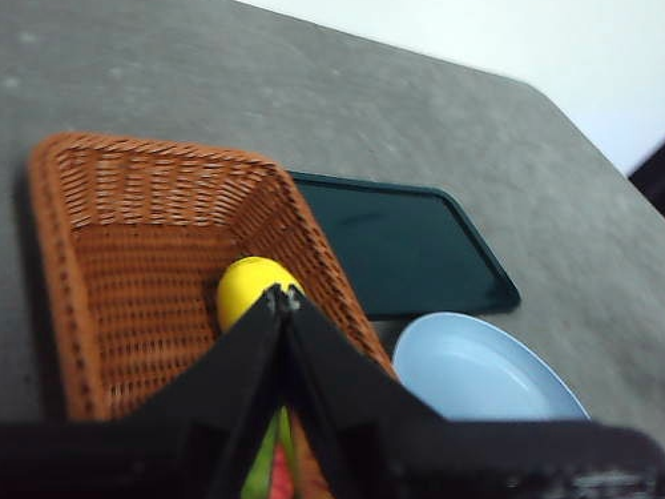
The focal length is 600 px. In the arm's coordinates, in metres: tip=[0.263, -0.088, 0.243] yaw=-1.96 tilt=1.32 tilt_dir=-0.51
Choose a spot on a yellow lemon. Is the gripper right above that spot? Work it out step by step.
Yellow lemon: at (250, 276)
Where the gripper would land: below the picture
Offset right in the picture ≈ 0.054 m
Offset up in the picture ≈ 0.177 m
Picture right, in the arm's axes = (cos(yaw), sin(yaw)) = (cos(-1.96), sin(-1.96)) = (-0.379, -0.925)
Picture up, in the arm's axes = (-sin(yaw), cos(yaw)) = (0.925, -0.379)
Move = offset right * picture right + offset up * picture up = 0.054 * (-0.379, -0.925) + 0.177 * (0.925, -0.379) = (0.143, -0.117) m
Target = tip + move = (0.263, -0.088) + (0.143, -0.117) = (0.406, -0.205) m
Distance to move = sqrt(0.143^2 + (-0.117)^2) = 0.185 m
Lined up (within 0.02 m)? 0.185 >= 0.02, so no
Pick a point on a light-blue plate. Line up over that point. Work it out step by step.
Light-blue plate: at (466, 367)
Where the gripper would land: below the picture
Offset right in the picture ≈ 0.273 m
Offset up in the picture ≈ 0.221 m
Picture right, in the arm's axes = (cos(yaw), sin(yaw)) = (cos(-1.96), sin(-1.96)) = (-0.379, -0.925)
Picture up, in the arm's axes = (-sin(yaw), cos(yaw)) = (0.925, -0.379)
Move = offset right * picture right + offset up * picture up = 0.273 * (-0.379, -0.925) + 0.221 * (0.925, -0.379) = (0.101, -0.336) m
Target = tip + move = (0.263, -0.088) + (0.101, -0.336) = (0.364, -0.424) m
Distance to move = sqrt(0.101^2 + (-0.336)^2) = 0.351 m
Lined up already (within 0.02 m)? 0.351 >= 0.02, so no
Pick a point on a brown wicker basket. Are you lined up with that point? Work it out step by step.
Brown wicker basket: at (144, 221)
Where the gripper would land: below the picture
Offset right in the picture ≈ -0.013 m
Offset up in the picture ≈ 0.246 m
Picture right, in the arm's axes = (cos(yaw), sin(yaw)) = (cos(-1.96), sin(-1.96)) = (-0.379, -0.925)
Picture up, in the arm's axes = (-sin(yaw), cos(yaw)) = (0.925, -0.379)
Move = offset right * picture right + offset up * picture up = -0.013 * (-0.379, -0.925) + 0.246 * (0.925, -0.379) = (0.232, -0.081) m
Target = tip + move = (0.263, -0.088) + (0.232, -0.081) = (0.495, -0.169) m
Distance to move = sqrt(0.232^2 + (-0.081)^2) = 0.246 m
Lined up (within 0.02 m)? 0.246 >= 0.02, so no
